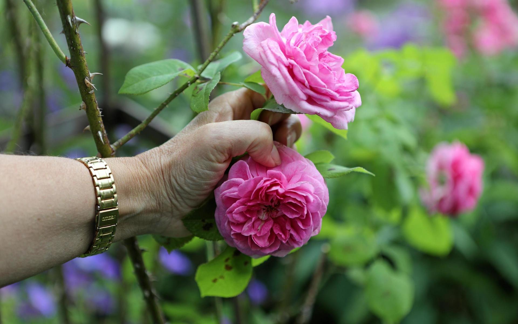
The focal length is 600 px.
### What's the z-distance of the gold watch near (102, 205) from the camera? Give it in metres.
Roughly 0.363 metres.

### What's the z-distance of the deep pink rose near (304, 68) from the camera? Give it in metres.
Roughly 0.352 metres.

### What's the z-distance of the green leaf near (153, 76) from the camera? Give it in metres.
Roughly 0.398 metres.

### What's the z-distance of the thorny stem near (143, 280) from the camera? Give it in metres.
Roughly 0.425 metres.

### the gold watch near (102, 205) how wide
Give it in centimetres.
Just about 1.3 centimetres.

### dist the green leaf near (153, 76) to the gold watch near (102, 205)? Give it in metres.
About 0.093 metres, straight-line.

